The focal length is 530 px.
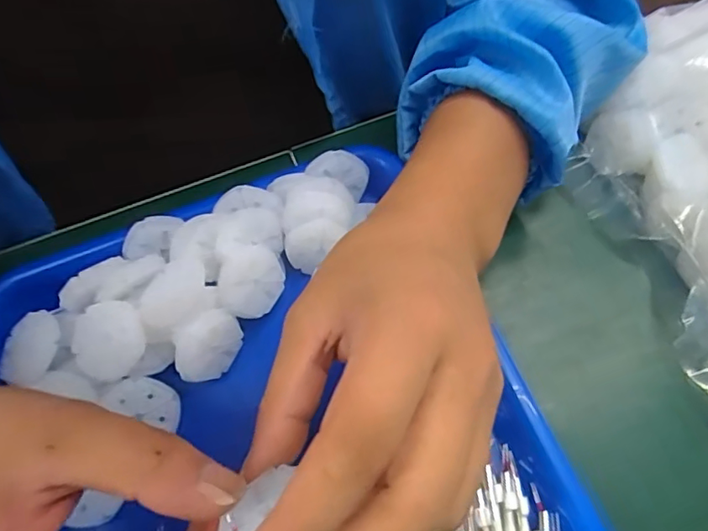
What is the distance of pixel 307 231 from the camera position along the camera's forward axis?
291 millimetres

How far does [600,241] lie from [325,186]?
16.8cm

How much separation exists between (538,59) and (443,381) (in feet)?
0.570

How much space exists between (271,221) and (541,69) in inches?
6.23

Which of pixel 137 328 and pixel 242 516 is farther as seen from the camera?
pixel 137 328

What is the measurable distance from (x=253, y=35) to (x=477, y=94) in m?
0.135

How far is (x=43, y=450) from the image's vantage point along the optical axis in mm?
173

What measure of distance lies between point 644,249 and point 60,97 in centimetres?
33.8

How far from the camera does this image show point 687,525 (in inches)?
9.77

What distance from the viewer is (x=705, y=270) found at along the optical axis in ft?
0.891

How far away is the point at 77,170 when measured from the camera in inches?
12.64

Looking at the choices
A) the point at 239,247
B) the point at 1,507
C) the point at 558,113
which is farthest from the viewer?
the point at 239,247

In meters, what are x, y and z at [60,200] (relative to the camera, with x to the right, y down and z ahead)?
(-0.169, -0.038, 0.321)

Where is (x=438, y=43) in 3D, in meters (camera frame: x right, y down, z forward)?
(0.043, -0.113, 0.268)

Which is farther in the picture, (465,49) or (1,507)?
(465,49)

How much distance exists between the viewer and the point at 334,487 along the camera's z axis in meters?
0.138

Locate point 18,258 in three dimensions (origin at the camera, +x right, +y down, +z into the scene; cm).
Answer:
(-19.6, -0.4, 32.8)

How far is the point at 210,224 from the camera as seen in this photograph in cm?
28.5

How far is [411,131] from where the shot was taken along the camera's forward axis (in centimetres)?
29.9

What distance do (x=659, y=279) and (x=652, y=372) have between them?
0.179 ft

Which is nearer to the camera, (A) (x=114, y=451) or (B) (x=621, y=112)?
(A) (x=114, y=451)

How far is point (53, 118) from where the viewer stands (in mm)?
300

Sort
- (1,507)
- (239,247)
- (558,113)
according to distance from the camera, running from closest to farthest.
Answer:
(1,507), (558,113), (239,247)
